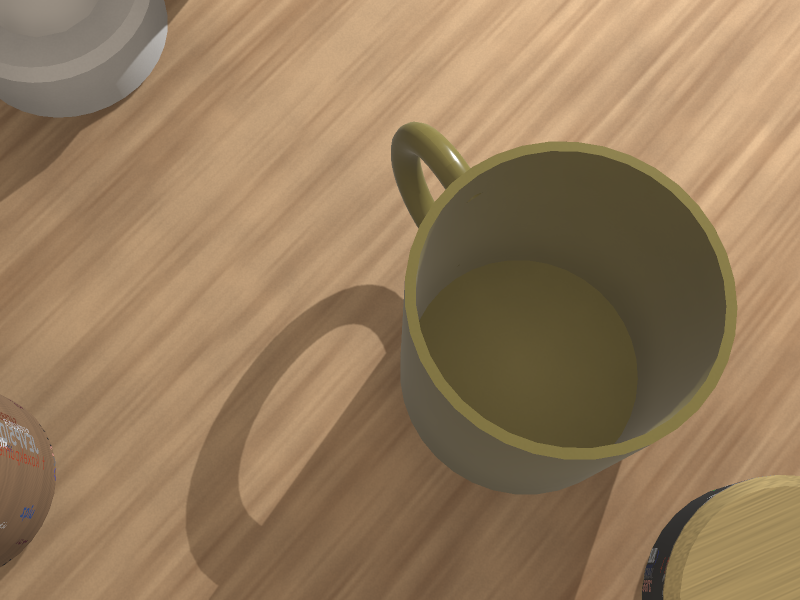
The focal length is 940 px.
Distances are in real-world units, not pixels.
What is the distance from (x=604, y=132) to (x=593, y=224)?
0.081 m

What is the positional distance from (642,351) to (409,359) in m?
0.105

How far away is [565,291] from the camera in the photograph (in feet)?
1.162

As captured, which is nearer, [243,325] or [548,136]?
[243,325]

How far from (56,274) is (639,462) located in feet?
0.748

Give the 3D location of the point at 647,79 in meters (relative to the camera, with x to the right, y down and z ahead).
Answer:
(0.101, -0.090, 0.385)

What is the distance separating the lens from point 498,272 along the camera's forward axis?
14.02 inches

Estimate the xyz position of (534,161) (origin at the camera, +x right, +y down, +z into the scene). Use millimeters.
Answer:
(39, -40, 272)

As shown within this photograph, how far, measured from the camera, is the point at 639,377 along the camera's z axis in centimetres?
34.3

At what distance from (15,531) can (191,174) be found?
147 millimetres

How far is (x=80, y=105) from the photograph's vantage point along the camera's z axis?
1.202 feet

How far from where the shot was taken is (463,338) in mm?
348

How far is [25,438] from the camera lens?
1.010 ft

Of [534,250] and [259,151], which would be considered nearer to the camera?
[534,250]

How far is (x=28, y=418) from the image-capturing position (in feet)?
1.066

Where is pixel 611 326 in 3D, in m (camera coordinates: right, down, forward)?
(0.079, 0.010, 0.350)

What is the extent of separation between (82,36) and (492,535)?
0.771 ft

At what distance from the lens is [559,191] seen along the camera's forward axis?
0.295 metres

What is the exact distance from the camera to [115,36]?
34.9cm

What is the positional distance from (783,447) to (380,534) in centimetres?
14.9
